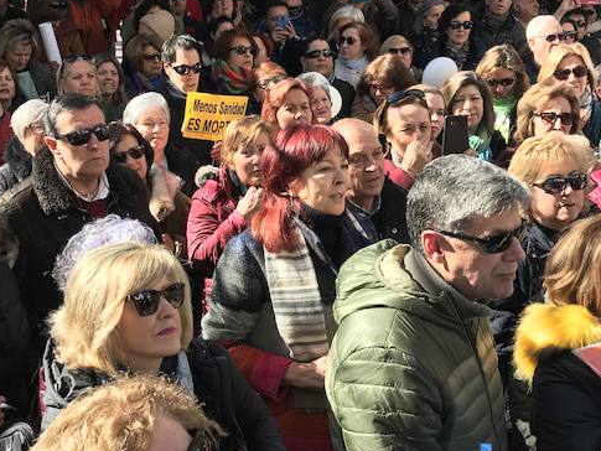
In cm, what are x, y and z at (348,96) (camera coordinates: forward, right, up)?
(676, 37, 101)

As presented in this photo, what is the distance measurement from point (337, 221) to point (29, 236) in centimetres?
130

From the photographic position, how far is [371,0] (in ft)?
37.7

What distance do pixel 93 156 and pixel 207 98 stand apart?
1703 mm

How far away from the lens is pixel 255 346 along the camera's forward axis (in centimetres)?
309

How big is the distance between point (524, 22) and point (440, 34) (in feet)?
3.93

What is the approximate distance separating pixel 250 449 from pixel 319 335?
1.72 feet

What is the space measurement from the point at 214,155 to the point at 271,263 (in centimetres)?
212

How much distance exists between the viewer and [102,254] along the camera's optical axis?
2581 mm

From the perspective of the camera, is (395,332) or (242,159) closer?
(395,332)

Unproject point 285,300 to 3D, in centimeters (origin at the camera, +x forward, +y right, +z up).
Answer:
(299, -5, -26)

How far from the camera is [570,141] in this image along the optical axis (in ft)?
12.7

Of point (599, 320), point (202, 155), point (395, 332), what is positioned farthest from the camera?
point (202, 155)

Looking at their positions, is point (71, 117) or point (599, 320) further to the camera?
point (71, 117)

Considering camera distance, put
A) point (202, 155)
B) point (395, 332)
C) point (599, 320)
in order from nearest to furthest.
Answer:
point (395, 332), point (599, 320), point (202, 155)

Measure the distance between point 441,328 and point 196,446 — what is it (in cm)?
78

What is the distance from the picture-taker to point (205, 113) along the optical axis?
531 cm

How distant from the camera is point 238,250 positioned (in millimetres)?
3029

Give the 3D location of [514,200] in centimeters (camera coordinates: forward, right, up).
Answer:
(237, 58, 7)

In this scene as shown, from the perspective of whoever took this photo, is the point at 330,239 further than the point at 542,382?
Yes

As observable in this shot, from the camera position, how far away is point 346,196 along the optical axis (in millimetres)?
3414

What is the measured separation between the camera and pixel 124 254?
2552 millimetres

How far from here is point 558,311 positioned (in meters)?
2.69
